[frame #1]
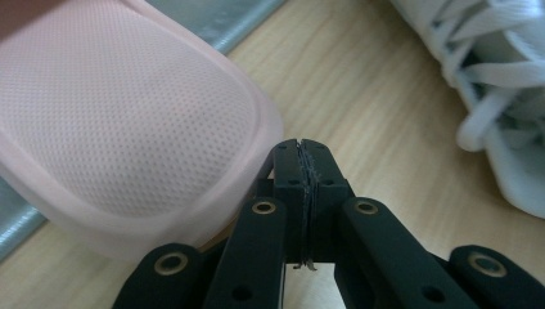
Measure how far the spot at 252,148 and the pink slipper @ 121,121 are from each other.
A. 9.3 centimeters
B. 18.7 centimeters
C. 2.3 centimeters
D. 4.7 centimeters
D. 4.7 centimeters

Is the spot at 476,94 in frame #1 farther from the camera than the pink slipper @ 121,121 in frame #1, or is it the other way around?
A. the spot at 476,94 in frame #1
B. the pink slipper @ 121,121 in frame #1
A. the spot at 476,94 in frame #1

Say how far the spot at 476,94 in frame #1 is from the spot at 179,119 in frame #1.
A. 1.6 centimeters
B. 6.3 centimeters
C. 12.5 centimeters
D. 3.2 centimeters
C. 12.5 centimeters

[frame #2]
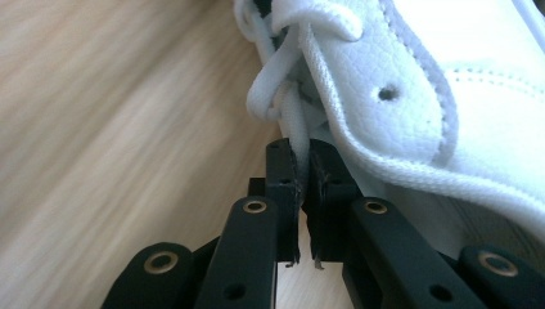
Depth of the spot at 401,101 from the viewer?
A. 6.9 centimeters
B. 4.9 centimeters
A. 6.9 centimeters

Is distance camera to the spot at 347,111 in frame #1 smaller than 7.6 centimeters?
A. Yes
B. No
B. No

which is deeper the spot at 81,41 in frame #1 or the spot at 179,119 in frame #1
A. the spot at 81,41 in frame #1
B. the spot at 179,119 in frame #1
A. the spot at 81,41 in frame #1

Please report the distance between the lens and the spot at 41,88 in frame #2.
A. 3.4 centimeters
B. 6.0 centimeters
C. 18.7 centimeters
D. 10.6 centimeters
D. 10.6 centimeters

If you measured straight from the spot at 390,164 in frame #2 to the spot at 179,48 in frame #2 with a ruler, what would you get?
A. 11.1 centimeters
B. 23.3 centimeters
A. 11.1 centimeters

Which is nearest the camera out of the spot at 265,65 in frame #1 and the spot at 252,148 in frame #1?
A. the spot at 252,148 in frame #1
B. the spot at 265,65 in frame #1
A. the spot at 252,148 in frame #1

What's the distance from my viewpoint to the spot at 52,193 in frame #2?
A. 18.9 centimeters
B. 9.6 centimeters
B. 9.6 centimeters

